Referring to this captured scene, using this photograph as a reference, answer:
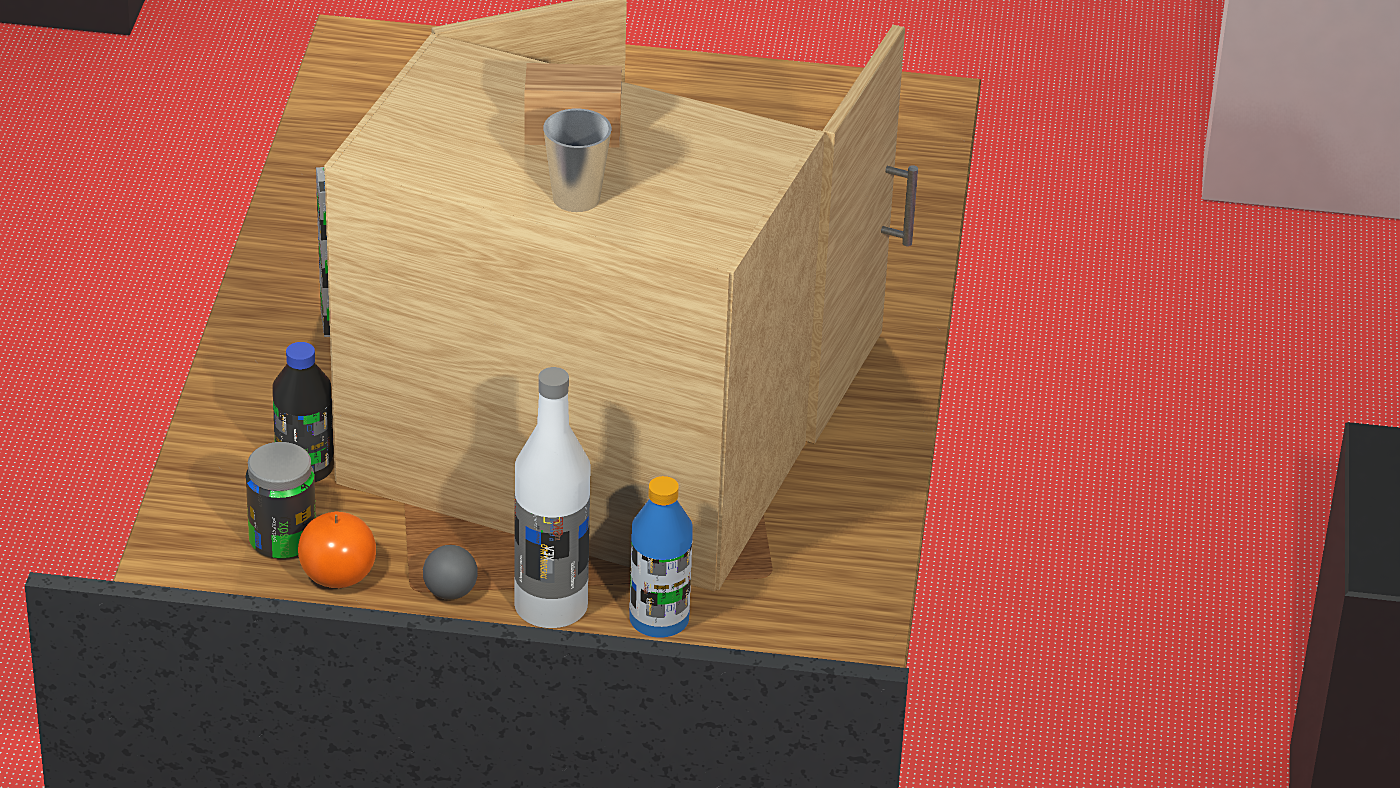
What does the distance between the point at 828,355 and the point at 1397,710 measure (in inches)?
34.94

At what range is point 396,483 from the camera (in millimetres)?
4270

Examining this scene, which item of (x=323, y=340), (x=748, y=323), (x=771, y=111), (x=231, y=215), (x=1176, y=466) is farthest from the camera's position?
(x=231, y=215)

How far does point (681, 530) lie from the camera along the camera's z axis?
405.9cm

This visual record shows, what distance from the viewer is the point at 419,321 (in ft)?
13.514

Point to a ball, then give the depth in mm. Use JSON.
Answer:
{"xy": [450, 572], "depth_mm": 4128}

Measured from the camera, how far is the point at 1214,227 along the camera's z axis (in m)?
6.093

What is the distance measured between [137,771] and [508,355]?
0.561 metres

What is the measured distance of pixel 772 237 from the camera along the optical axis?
13.229ft

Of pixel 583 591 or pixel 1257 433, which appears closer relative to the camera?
pixel 583 591

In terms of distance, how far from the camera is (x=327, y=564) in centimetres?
412.9

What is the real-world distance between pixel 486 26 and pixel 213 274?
5.748 ft

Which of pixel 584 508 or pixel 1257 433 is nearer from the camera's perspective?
pixel 584 508

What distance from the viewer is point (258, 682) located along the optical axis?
3.883m

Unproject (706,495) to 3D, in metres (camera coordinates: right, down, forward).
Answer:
(0.007, 0.104, 4.113)

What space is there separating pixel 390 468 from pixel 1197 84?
8.108 ft

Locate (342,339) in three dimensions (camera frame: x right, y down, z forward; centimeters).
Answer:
(-37.1, -5.6, 417.5)

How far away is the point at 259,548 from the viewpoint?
13.785ft

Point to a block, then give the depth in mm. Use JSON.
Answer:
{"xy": [571, 93], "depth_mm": 4046}
